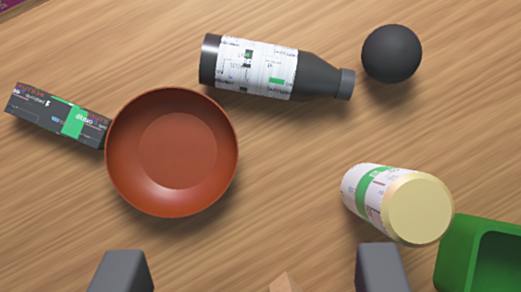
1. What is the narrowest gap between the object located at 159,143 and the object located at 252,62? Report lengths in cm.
0.8
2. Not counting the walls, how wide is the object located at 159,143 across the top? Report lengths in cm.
11.6
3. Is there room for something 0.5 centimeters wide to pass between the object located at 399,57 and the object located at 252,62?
yes
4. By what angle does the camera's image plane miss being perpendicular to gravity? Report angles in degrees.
2
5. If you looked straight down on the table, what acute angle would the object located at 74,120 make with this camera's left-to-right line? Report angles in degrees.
23
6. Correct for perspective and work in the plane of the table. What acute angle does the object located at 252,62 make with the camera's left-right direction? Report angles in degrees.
10
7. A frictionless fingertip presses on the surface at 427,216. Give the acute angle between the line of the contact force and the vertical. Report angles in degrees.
0
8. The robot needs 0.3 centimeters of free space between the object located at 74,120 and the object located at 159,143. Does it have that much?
yes
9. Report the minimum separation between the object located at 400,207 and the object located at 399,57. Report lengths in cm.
7.8
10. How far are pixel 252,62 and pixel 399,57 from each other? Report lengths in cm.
13.1
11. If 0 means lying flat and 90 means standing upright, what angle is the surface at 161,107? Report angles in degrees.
34
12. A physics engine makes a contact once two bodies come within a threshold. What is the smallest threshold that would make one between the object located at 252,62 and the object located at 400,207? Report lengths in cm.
6.3
